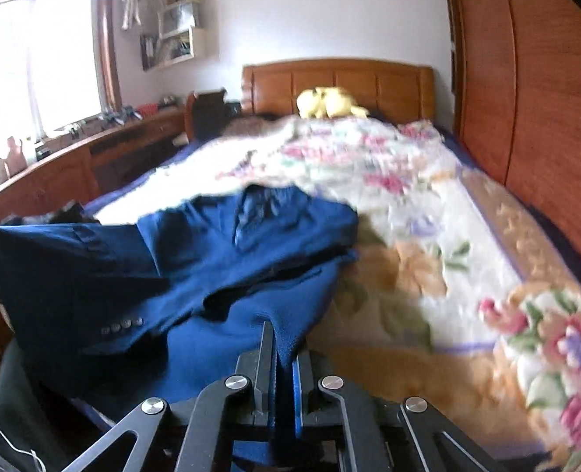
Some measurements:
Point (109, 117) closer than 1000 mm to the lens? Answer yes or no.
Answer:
no
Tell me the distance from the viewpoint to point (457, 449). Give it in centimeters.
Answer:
4.3 cm
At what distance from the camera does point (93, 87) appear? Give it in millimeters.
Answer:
1419 mm
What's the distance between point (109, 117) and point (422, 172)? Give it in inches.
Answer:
69.5 in
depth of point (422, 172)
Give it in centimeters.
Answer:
73.5 cm
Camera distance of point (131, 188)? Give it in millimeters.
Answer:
834 mm
